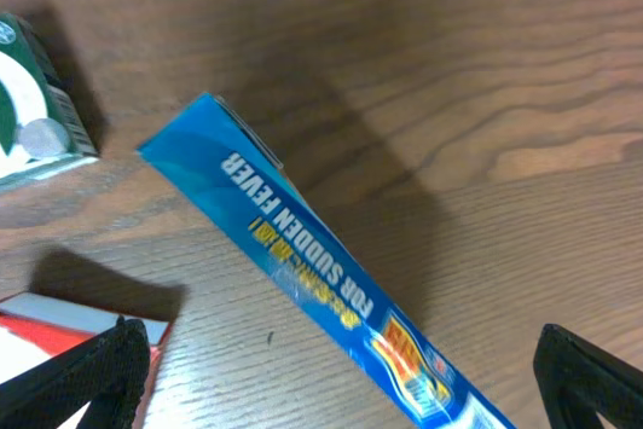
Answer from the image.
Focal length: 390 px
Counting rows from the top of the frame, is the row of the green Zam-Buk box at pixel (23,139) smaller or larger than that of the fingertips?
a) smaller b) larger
a) smaller
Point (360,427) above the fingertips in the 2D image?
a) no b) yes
a) no
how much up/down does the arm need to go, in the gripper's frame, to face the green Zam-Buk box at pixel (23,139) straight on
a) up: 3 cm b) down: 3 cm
a) up: 3 cm
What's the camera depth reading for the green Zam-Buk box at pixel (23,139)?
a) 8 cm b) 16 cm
b) 16 cm
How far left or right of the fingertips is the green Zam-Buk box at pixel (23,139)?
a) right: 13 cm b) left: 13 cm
b) left: 13 cm
